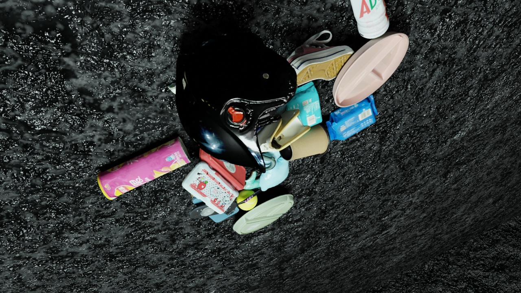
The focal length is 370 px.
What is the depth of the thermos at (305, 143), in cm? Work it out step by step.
Edges: (286, 160), (326, 129)
Physical size across the line of sight: about 13.8 cm
Size in the image = sqrt((326 - 286)^2 + (160 - 129)^2) = 51 px
Distance = focal length * physical size / size in the image = 370 * 13.8 / 51 = 100.1 cm
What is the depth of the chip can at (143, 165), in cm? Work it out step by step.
Edges: (100, 188), (185, 147)
Physical size across the line of sight: about 22.8 cm
Size in the image = sqrt((185 - 100)^2 + (188 - 147)^2) = 94 px
Distance = focal length * physical size / size in the image = 370 * 22.8 / 94 = 89.7 cm
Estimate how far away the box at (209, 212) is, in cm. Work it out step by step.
Edges: (192, 208), (236, 212)
Physical size across the line of sight: about 13.0 cm
Size in the image = sqrt((236 - 192)^2 + (212 - 208)^2) = 44 px
Distance = focal length * physical size / size in the image = 370 * 13.0 / 44 = 109.3 cm
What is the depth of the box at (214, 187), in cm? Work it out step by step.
Edges: (190, 171), (236, 197)
Physical size across the line of sight: about 13.8 cm
Size in the image = sqrt((236 - 190)^2 + (197 - 171)^2) = 53 px
Distance = focal length * physical size / size in the image = 370 * 13.8 / 53 = 96.3 cm
